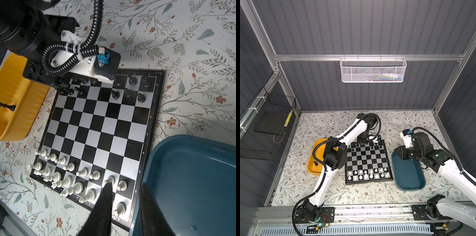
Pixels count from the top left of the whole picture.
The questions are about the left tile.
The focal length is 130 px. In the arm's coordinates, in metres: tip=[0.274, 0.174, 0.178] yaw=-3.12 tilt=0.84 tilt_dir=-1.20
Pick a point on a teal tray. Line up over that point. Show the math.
Teal tray: at (220, 184)
Spot straight below the gripper: (152, 174)
Gap right in the picture ≈ 0.097 m
Gap up in the picture ≈ -0.015 m
Picture right, in the arm's axes = (cos(yaw), sin(yaw)) = (cos(-3.12), sin(-3.12)) = (-1.000, -0.022)
Picture up, in the arm's axes = (-sin(yaw), cos(yaw)) = (0.022, -1.000)
Move = gap right × picture right + gap up × picture up = 0.097 × (-1.000, -0.022) + (-0.015) × (0.022, -1.000) = (-0.097, 0.013) m
Goal = tip + move = (0.274, 0.174) + (-0.097, 0.013) = (0.177, 0.187) m
Length of the move = √((-0.097)² + 0.013²) = 0.098 m
Lined up already (within 0.02 m)? 0.098 ≥ 0.02, so no
